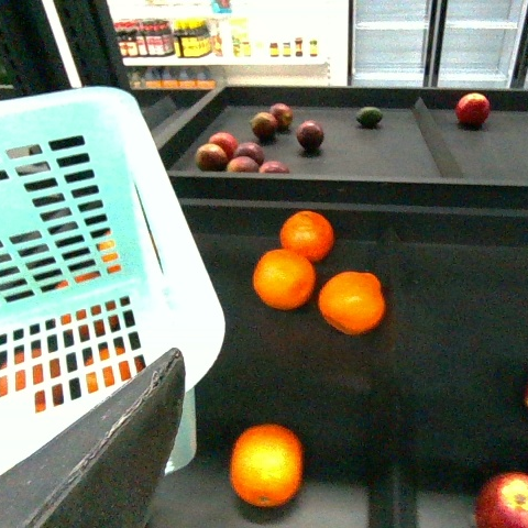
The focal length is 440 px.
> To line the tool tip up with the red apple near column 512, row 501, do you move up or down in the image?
Down
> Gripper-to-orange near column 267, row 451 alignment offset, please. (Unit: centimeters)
Left 7 cm, down 32 cm
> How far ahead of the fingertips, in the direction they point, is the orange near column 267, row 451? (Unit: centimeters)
Approx. 22 cm
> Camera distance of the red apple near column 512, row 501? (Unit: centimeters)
Approx. 40 cm
